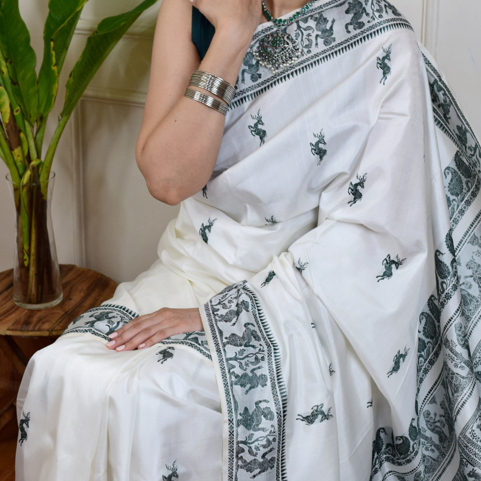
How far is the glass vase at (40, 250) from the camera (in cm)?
217.2
